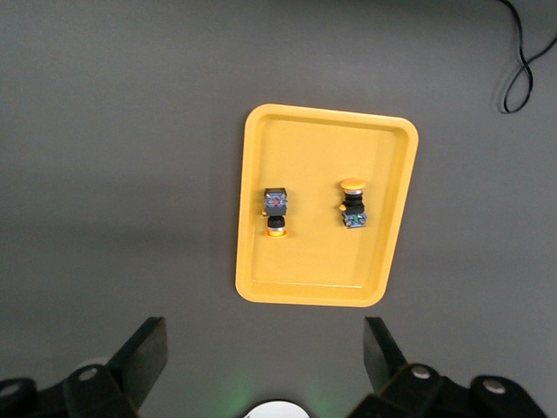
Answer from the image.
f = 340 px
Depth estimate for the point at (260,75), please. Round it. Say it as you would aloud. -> twenty inches
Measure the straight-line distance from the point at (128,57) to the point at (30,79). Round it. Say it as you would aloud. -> six inches
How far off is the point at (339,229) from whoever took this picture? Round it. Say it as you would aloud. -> twenty-three inches
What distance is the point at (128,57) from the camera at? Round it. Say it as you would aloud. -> nineteen inches
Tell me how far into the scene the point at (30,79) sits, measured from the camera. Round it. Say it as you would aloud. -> nineteen inches
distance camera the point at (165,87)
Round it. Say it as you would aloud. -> twenty inches
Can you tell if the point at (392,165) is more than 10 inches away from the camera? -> yes
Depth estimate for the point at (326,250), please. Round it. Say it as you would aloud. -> twenty-three inches
